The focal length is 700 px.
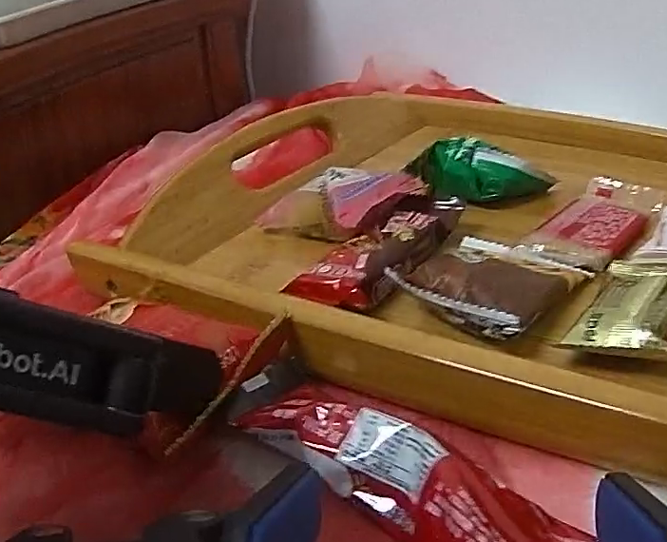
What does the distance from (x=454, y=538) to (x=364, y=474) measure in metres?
0.03

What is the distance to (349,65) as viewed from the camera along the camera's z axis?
2.141ft

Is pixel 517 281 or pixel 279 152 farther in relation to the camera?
pixel 279 152

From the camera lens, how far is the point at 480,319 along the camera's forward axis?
220 mm

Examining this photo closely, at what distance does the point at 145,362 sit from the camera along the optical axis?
0.508 ft

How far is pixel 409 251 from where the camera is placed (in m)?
0.27

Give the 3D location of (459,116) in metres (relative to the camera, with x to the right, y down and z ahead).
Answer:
(0.078, -0.099, 0.438)

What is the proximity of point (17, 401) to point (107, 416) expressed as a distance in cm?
2.2

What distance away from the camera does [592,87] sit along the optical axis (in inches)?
20.57

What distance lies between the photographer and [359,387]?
0.22m

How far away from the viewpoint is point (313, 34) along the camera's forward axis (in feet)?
2.17

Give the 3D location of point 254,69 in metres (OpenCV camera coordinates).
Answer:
(-0.088, -0.210, 0.725)

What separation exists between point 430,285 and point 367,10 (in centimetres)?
44.7

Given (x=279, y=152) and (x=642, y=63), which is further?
(x=642, y=63)

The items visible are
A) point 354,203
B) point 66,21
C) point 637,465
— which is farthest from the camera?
point 66,21

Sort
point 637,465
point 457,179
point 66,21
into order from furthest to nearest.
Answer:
point 66,21 > point 457,179 > point 637,465

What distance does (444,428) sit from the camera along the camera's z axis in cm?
20.9

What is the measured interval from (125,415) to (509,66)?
19.39 inches

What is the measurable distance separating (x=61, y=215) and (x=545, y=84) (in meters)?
0.38

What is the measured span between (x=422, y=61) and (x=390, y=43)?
0.04 meters

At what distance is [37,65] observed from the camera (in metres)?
0.44

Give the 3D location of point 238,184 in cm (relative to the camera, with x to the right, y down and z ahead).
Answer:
(-4.7, -4.2, 34.4)

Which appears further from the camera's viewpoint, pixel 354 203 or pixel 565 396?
pixel 354 203
